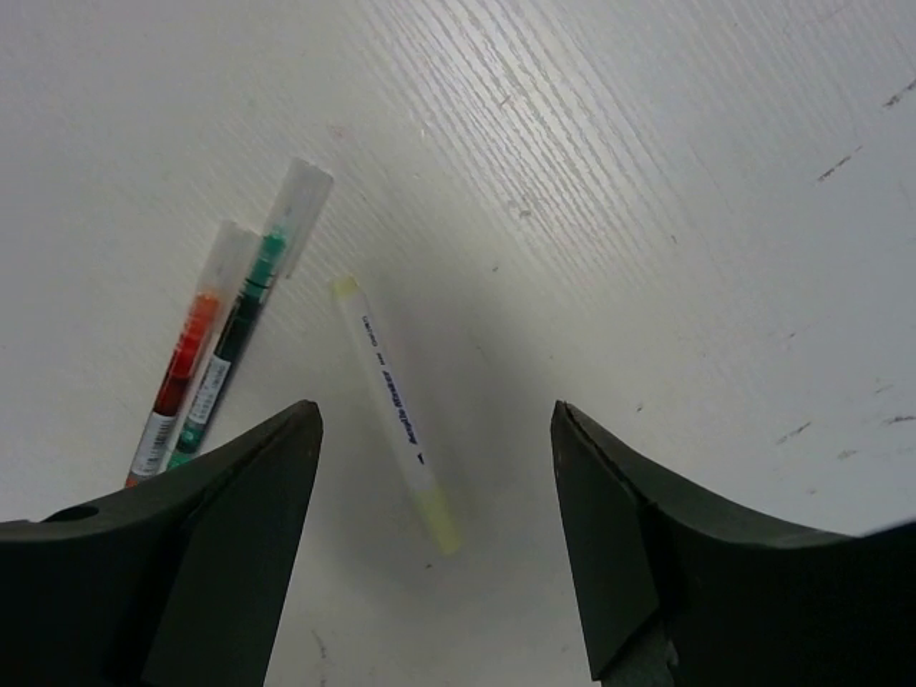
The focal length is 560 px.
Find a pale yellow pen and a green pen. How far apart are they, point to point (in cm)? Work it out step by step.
Pale yellow pen: pixel (394, 415), depth ≈ 23.2 cm
Green pen: pixel (246, 319), depth ≈ 21.9 cm
Difference across the image ≈ 6.9 cm
Depth difference = 23.2 - 21.9 = 1.3 cm
Total distance = √(difference across the image² + depth difference²) = √(6.9² + 1.3²) = 7.0 cm
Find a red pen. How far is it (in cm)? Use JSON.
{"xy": [188, 375], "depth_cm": 22.5}
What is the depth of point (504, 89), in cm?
20.2
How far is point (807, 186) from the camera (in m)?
0.207
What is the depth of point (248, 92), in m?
0.204
